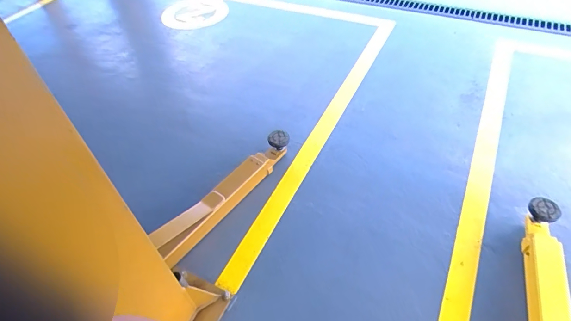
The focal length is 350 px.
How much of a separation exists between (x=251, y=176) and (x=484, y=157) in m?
1.138

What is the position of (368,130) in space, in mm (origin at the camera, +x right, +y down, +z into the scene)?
(445, -162, 1900)

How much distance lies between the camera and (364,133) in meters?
1.895

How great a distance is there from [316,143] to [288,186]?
286 mm

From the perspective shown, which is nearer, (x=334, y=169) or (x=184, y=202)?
(x=334, y=169)

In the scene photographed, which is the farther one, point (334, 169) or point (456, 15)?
point (456, 15)

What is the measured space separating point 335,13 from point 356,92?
724 millimetres

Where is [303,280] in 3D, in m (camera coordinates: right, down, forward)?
(0.071, 0.482, 1.416)

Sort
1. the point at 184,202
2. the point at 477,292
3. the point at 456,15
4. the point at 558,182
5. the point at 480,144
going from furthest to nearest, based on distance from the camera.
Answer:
1. the point at 456,15
2. the point at 184,202
3. the point at 480,144
4. the point at 558,182
5. the point at 477,292

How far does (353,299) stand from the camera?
1.343m

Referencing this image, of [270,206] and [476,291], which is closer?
[476,291]

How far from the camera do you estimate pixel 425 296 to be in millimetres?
1339

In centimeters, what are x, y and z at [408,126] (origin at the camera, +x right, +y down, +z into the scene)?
(66.1, -18.4, 189.9)

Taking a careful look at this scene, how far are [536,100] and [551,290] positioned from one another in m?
1.194

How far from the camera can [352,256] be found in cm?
144.9

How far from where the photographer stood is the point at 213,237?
152.0cm

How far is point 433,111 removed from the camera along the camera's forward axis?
6.429 feet

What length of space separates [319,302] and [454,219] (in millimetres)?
705

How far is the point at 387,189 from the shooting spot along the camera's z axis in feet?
5.465

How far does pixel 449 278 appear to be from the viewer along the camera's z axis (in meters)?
1.388

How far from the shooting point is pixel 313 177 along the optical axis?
5.722 feet

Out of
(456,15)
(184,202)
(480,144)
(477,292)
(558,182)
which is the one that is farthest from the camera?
(456,15)

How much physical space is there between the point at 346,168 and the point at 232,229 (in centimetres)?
64.0
